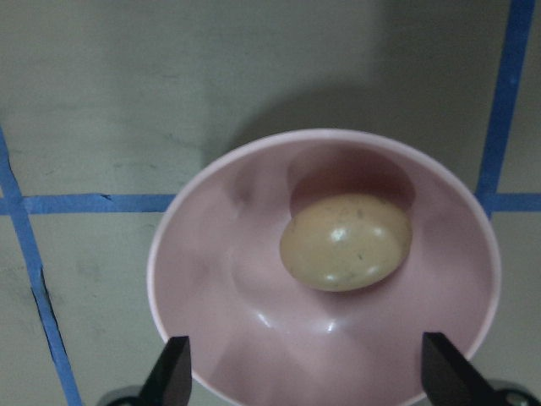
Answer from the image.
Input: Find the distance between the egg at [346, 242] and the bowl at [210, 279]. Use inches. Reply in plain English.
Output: The distance is about 2.8 inches.
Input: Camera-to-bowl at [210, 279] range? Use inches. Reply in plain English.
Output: I'd estimate 7.6 inches.
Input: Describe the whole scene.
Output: A pink bowl holding a shiny, pale yellowish rounded object sits on a greyish surface marked with lines of blue tape. Two dark gripper fingers reach in from the bottom of the view, on either side of the bowl.
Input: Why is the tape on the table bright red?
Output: It isn't red; the tape is blue.
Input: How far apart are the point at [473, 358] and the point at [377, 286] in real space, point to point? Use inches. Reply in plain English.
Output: I get 3.4 inches.
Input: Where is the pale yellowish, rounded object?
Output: Inside the pink bowl.
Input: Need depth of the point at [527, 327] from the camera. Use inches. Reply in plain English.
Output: Looks like 8.6 inches.
